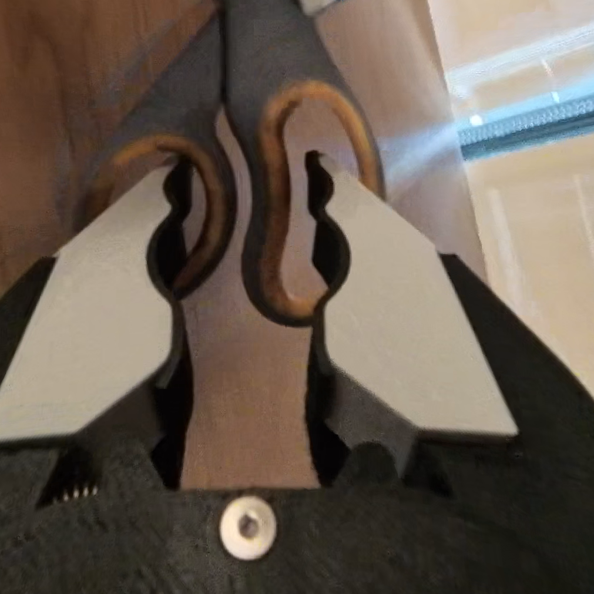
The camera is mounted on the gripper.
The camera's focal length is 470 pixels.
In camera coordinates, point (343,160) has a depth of 318 mm.
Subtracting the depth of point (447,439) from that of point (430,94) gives 456 mm.
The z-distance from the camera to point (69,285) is 85 mm.
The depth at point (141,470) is 63 mm.
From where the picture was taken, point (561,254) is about 578 mm away.
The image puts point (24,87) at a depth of 140 mm.
